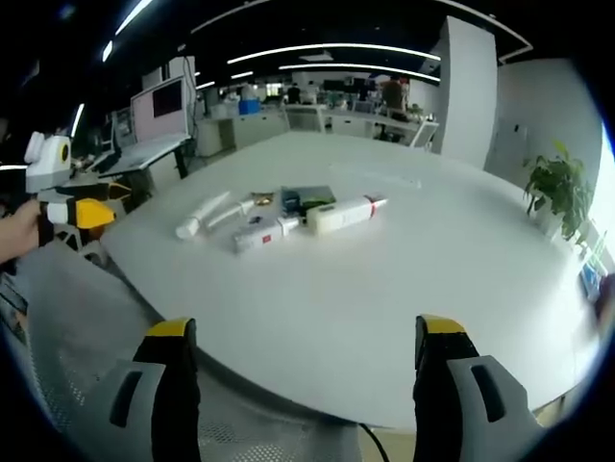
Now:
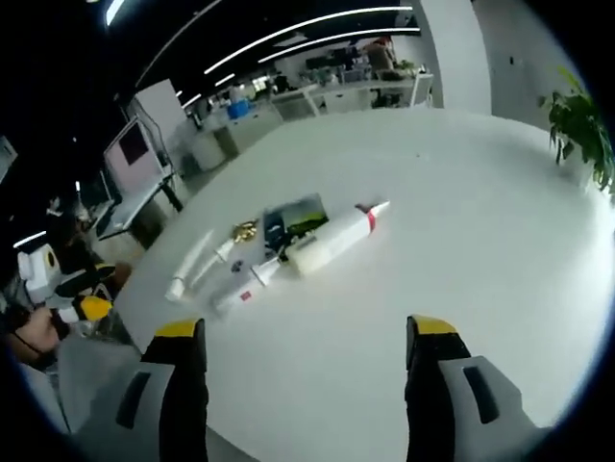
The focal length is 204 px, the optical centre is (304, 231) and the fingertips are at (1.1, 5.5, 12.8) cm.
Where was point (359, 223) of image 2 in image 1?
[366, 206]
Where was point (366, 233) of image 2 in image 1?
[368, 217]
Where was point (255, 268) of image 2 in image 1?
[279, 218]
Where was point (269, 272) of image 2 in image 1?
[290, 225]
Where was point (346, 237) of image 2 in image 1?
[353, 214]
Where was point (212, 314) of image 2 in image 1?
[228, 251]
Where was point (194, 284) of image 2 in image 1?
[211, 225]
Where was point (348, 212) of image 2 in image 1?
[358, 198]
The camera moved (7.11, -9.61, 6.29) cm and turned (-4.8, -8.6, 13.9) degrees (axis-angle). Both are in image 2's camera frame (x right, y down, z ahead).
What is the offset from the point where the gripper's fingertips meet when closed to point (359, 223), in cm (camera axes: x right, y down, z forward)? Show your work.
In image 1: (366, 206)
Lens distortion: small
Without the rotation = (366, 206) rotated by (4.8, 8.6, -13.9) degrees = (392, 167)
Shift in y = 167 - 223 = -56 px
Pixels from centre = 167 - 231 = -64 px
Depth = (focal length · move down - pixels from centre · move ahead) / shift = (204 · (-9.61) - (-64) · 6.29) / (-56) = (-1960.44 - (-402.56)) / (-56) = -1557.88 / (-56) = 27.8 cm
Right of the camera ≈ 7.8 cm
Down from the camera ≈ -1.1 cm
From the fingertips = (right, down, depth) - fingertips = (7.8, -1.1, 27.8) - (1.1, 5.5, 12.8) = (6.7, -6.6, 15.0) cm
Between the fingers? no
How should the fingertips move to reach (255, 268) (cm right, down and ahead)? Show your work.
In image 1: (279, 218)
Lens distortion: small
Without the rotation = (279, 218) rotated by (4.8, 8.6, -13.9) degrees = (305, 204)
Shift in y = 204 - 268 = -64 px
Pixels from centre = 204 - 231 = -27 px
Depth = (focal length · move down - pixels from centre · move ahead) / shift = (204 · (-9.61) - (-27) · 6.29) / (-64) = (-1960.44 - (-169.83)) / (-64) = -1790.61 / (-64) = 28.0 cm
Right of the camera ≈ -7.0 cm
Down from the camera ≈ 5.2 cm
From the fingertips = (right, down, depth) - fingertips = (-7.0, 5.2, 28.0) - (1.1, 5.5, 12.8) = (-8.1, -0.3, 15.2) cm
Between the fingers? no
